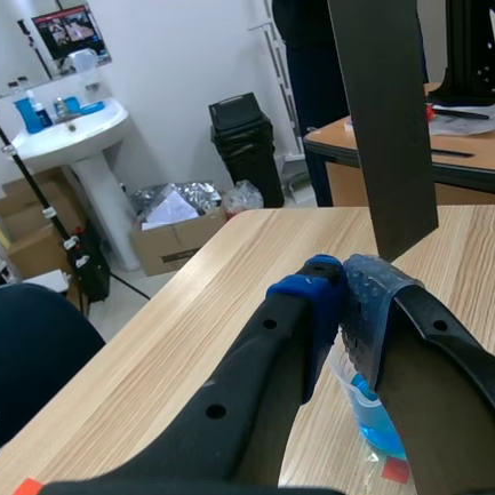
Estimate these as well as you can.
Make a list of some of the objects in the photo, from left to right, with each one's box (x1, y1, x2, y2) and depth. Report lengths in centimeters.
1. cardboard box: [8, 225, 72, 279]; 206.3 cm
2. white sink: [13, 98, 141, 271]; 207.4 cm
3. blue bottle: [33, 103, 54, 128]; 223.4 cm
4. cardboard box: [131, 209, 226, 276]; 221.5 cm
5. white paper: [141, 190, 199, 231]; 222.8 cm
6. black trash bin: [209, 93, 284, 208]; 228.8 cm
7. clear plastic cup: [329, 352, 406, 460]; 31.5 cm
8. red tape: [382, 457, 410, 484]; 34.0 cm

